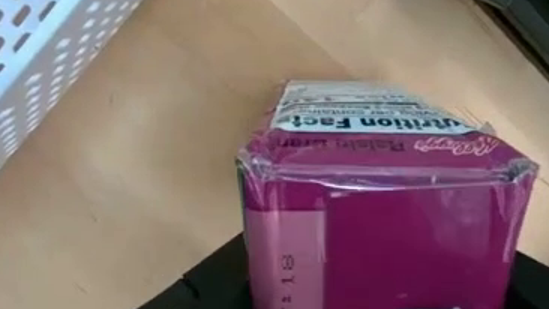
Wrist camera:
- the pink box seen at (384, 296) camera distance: 6 centimetres
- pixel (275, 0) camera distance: 18 centimetres
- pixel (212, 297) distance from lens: 7 centimetres
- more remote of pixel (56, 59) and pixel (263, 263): pixel (56, 59)
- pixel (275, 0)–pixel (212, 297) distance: 13 centimetres
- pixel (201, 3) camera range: 18 centimetres
